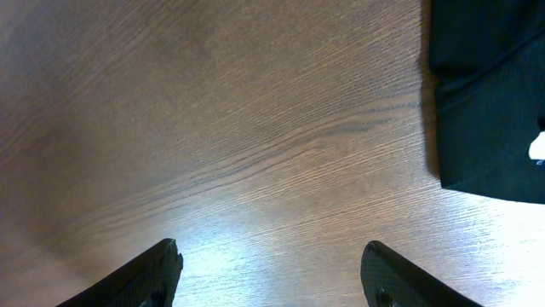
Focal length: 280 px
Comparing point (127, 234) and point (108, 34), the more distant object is point (127, 234).
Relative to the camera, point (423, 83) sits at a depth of 0.223 m.
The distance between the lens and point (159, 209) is 0.361 m.
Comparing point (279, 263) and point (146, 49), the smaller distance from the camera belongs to point (146, 49).
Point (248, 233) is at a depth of 0.333 m.
